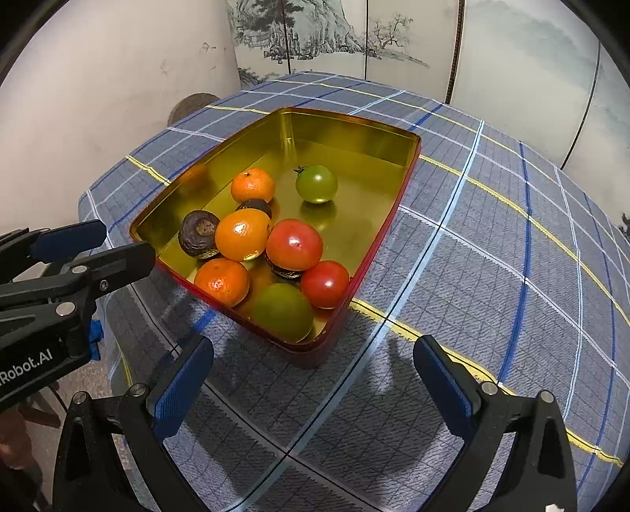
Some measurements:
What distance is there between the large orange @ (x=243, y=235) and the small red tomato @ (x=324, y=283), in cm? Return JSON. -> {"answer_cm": 5.9}
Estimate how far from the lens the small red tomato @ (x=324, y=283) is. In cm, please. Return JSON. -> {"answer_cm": 14.5}
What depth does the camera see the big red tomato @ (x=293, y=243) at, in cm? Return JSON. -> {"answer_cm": 13.9}
